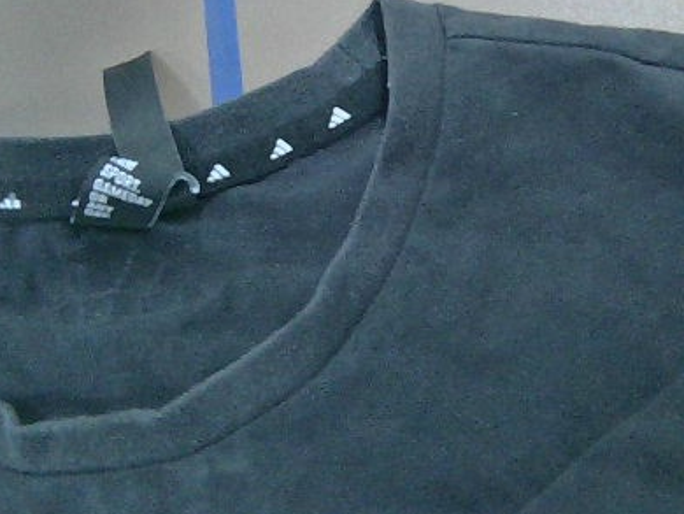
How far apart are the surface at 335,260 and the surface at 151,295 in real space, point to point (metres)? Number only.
0.054
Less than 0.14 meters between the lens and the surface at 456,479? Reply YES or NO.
NO
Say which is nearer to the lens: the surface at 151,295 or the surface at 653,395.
surface at 653,395
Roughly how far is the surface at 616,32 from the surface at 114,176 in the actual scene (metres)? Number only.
0.137
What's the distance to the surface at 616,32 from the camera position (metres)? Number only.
0.213
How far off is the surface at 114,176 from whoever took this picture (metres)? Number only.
0.209
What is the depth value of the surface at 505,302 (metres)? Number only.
0.209
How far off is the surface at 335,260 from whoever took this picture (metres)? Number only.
0.217
